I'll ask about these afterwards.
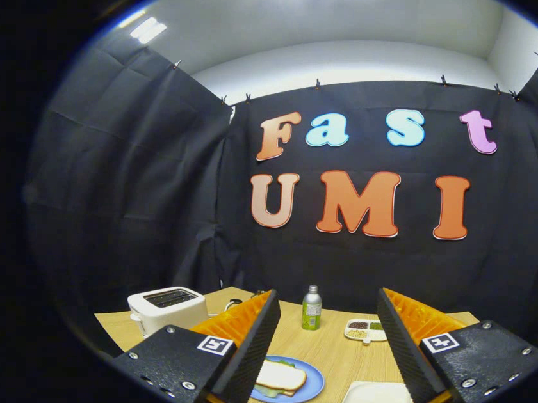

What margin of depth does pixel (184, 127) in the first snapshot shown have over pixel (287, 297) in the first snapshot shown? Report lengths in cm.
Around 21.8cm deeper.
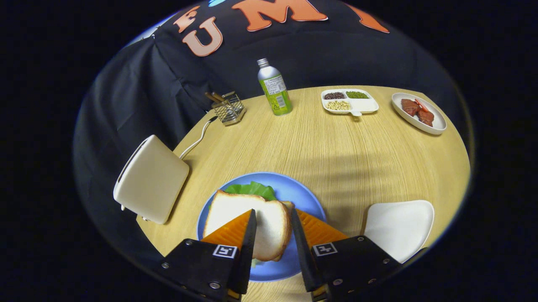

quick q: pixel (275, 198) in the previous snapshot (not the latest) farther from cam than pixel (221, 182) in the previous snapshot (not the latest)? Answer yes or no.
no
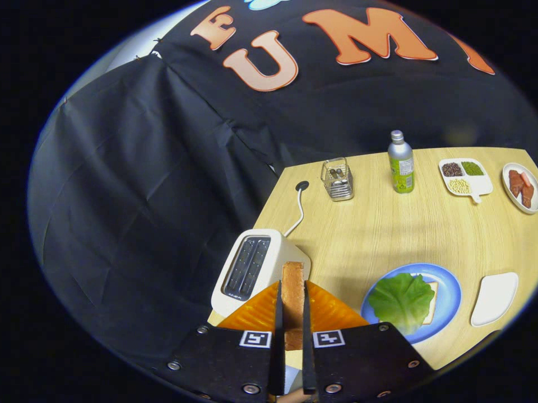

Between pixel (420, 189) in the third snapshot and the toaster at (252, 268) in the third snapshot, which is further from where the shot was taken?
Pixel (420, 189) in the third snapshot, I'd say.
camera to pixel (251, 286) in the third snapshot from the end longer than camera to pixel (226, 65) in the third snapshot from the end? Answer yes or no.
no
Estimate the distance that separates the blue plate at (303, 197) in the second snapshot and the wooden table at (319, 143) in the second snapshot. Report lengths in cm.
Close to 14.7cm.
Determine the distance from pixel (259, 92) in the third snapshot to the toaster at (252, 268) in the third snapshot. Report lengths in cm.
Somewhere around 80.9cm.
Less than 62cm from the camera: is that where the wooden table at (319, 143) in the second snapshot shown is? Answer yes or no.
yes
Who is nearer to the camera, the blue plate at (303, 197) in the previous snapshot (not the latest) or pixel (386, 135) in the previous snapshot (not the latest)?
The blue plate at (303, 197) in the previous snapshot (not the latest) sits closer.
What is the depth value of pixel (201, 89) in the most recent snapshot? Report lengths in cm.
Roughly 78.0cm.
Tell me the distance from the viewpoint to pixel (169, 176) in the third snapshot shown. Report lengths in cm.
Looks like 79.7cm.
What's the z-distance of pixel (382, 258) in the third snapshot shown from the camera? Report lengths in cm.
That's 33.0cm.
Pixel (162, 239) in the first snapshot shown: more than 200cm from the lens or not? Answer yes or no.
no
